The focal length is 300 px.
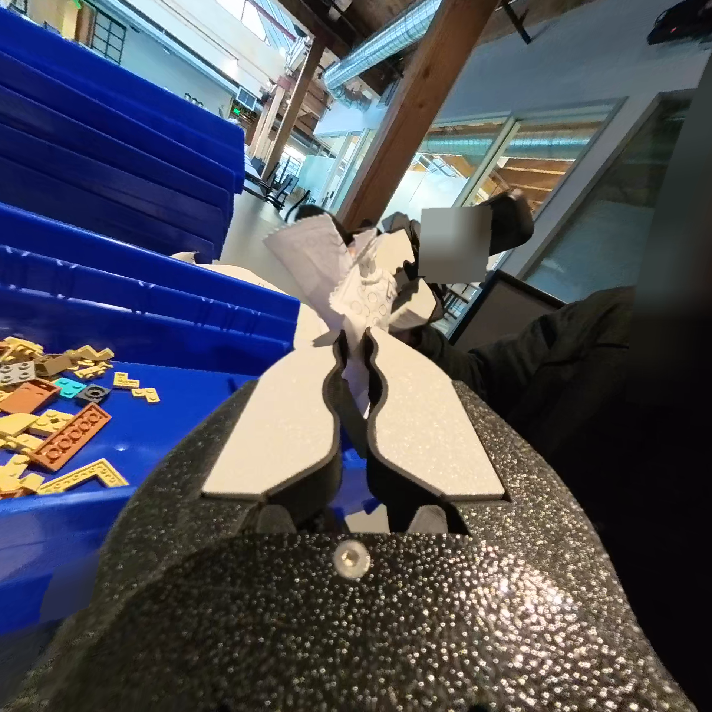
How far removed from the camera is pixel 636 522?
0.287 metres

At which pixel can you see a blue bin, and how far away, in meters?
(173, 408), 0.249 meters

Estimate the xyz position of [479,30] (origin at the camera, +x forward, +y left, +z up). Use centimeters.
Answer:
(127.9, -52.8, 139.5)

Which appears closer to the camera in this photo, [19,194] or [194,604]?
[194,604]

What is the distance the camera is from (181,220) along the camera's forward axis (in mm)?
404

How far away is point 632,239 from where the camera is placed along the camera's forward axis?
5.690 ft

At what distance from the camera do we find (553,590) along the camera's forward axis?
46 millimetres

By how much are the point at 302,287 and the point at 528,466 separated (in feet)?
0.329

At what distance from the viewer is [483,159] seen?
274.6 centimetres

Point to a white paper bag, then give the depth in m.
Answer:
[362, 293], 0.128 m

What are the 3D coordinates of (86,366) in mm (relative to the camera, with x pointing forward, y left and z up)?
(237, 214, -8)

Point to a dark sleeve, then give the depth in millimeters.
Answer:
(539, 366), 421 millimeters

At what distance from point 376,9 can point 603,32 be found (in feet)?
11.353

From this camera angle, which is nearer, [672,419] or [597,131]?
[672,419]

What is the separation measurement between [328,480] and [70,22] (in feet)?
25.673

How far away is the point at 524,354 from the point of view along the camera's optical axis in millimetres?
443

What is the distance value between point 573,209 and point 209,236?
239.9 cm

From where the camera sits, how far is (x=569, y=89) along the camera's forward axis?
2.216 meters

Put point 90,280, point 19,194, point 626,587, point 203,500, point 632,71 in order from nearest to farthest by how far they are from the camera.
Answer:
point 203,500, point 90,280, point 626,587, point 19,194, point 632,71

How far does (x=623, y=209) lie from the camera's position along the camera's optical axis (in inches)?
71.20
